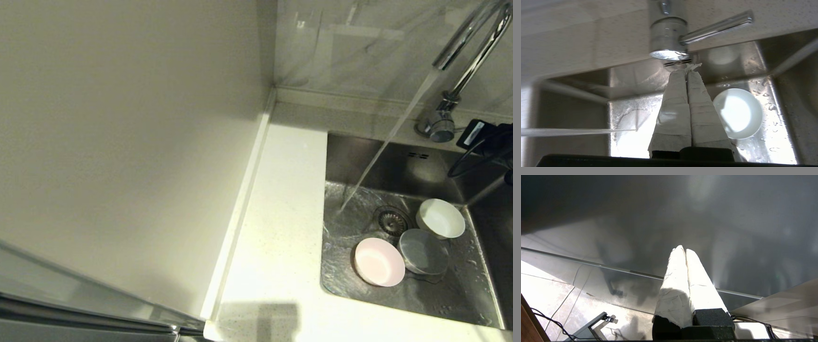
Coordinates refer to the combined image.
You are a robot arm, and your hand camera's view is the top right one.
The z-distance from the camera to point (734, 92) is 40 centimeters.
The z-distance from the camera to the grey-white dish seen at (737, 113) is 40 centimeters.
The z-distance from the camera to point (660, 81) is 36 centimeters.
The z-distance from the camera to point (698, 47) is 24 centimeters.
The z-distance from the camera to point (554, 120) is 29 centimeters.
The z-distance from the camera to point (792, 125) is 36 centimeters.
